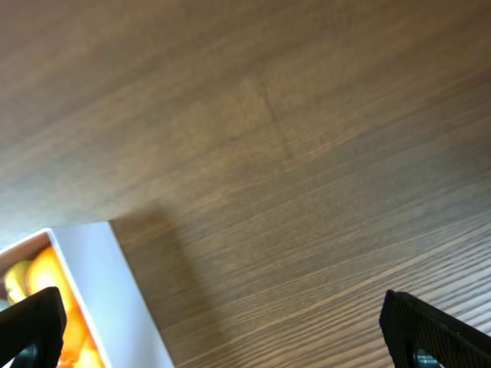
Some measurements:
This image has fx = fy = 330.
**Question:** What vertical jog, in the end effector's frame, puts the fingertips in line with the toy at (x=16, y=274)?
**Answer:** Move 12.2 cm down.

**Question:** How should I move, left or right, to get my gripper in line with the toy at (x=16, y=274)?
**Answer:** The toy at (x=16, y=274) lies to the gripper's left.

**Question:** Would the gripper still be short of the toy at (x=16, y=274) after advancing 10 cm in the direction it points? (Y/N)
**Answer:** Y.

